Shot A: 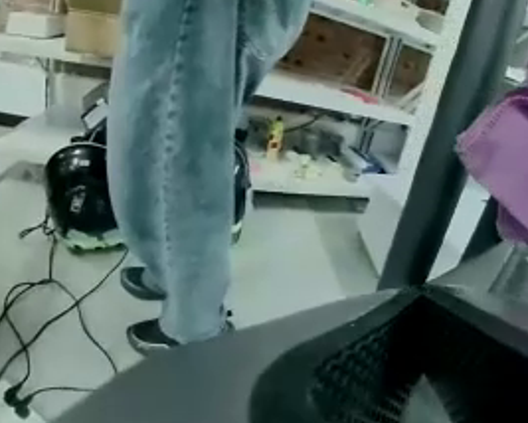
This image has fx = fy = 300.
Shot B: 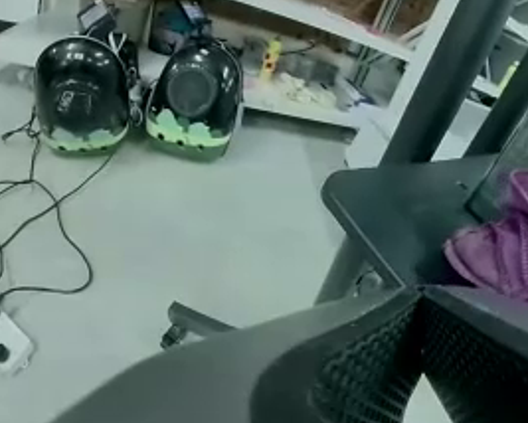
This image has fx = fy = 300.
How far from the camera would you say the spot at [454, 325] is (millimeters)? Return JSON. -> {"result_mm": 81}
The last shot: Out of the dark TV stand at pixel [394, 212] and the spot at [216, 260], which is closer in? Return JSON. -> {"result": "dark TV stand at pixel [394, 212]"}
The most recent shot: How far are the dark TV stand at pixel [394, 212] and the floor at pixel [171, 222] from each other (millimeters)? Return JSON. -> {"result_mm": 864}
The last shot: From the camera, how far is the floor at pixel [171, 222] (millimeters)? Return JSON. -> {"result_mm": 975}
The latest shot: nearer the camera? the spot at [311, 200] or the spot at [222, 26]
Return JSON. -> {"result": "spot at [311, 200]"}
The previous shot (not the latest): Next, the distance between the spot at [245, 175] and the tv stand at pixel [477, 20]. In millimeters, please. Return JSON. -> {"result_mm": 1057}
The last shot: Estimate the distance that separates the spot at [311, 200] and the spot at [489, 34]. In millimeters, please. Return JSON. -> {"result_mm": 1004}
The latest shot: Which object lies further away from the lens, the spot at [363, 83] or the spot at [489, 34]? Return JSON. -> {"result": "spot at [363, 83]"}
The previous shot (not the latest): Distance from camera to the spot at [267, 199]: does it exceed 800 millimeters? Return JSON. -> {"result": true}
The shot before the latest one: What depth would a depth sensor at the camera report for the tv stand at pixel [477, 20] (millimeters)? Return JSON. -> {"result_mm": 154}
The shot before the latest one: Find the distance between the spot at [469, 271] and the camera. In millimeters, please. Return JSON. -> {"result_mm": 276}
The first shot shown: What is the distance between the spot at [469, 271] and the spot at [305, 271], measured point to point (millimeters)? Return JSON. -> {"result_mm": 928}
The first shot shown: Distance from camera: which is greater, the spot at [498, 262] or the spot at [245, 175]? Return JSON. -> {"result": "spot at [245, 175]"}
